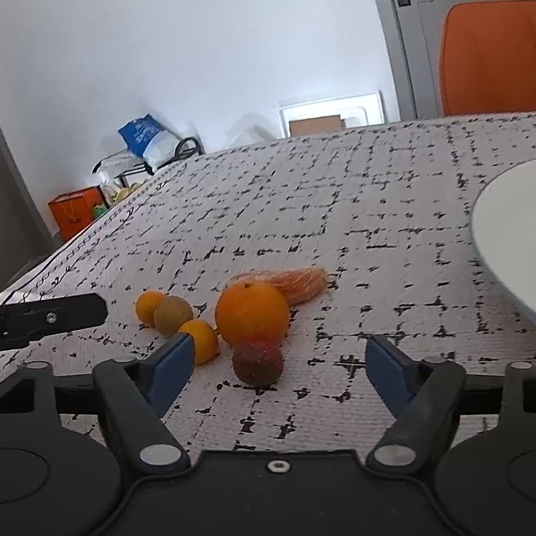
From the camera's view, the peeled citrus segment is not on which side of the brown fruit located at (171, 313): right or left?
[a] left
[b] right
a
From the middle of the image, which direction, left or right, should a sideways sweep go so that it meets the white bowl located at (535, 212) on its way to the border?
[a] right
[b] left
a
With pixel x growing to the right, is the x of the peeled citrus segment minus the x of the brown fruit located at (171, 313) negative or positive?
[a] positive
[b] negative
a
